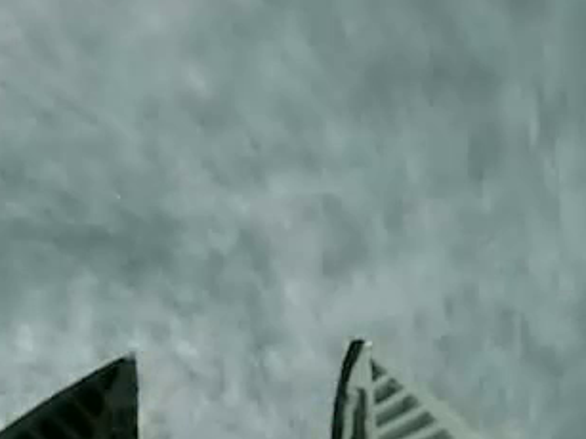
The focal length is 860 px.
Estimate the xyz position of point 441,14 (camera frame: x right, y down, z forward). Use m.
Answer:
(0.024, -0.034, 0.148)

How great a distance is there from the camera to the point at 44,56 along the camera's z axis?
14.7 centimetres

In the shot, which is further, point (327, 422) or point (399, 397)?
point (327, 422)

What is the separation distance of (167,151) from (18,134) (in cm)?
2.7

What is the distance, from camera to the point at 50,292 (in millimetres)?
157

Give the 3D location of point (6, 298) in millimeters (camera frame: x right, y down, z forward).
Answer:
(-54, 15, 157)

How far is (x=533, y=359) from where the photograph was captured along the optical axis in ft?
0.538

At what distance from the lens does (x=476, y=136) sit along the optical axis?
0.153 m

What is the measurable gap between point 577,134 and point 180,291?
0.242ft

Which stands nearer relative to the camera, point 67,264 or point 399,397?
point 399,397

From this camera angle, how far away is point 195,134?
0.497 feet

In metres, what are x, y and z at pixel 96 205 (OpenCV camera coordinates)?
(-0.036, -0.003, 0.154)

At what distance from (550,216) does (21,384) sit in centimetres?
10.2

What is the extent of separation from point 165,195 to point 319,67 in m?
0.035

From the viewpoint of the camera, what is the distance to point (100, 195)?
153 millimetres

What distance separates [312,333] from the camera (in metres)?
0.161

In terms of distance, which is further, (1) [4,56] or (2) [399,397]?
(1) [4,56]

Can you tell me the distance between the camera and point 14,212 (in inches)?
6.05

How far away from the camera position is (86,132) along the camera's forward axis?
151 mm

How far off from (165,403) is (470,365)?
0.058 m
